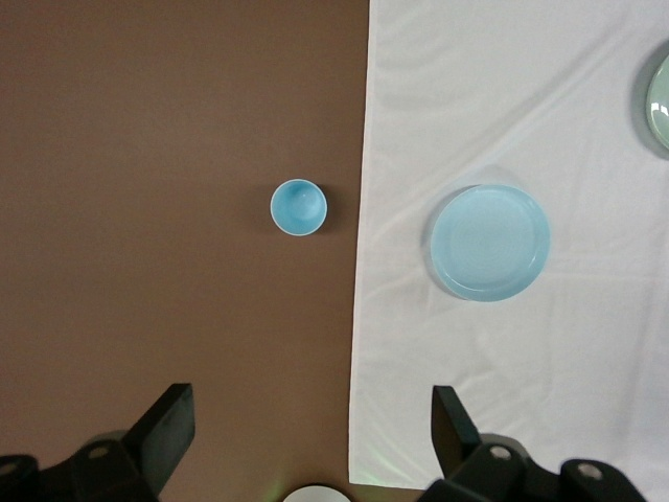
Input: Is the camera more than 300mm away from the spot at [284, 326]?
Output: Yes
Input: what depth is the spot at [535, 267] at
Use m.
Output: I'd say 0.636m.
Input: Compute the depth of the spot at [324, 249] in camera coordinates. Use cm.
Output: Estimated at 64.5cm.
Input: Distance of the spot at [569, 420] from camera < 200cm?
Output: Yes
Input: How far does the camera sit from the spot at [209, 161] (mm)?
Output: 620mm or so.
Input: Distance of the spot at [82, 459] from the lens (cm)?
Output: That's 10.2cm.
